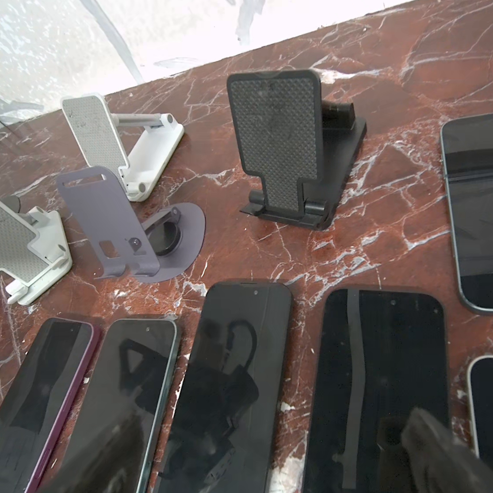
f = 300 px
Before approaching the black stand at pixel (300, 135), the arm must first move 0.9 inches right and 2.5 inches up.
The approach-axis offset between the TCP and the black stand at pixel (300, 135) is 5.7 inches.
Compared with the fingertips, the white phone stand at pixel (138, 168) sits off to the side by 5.9 inches left.
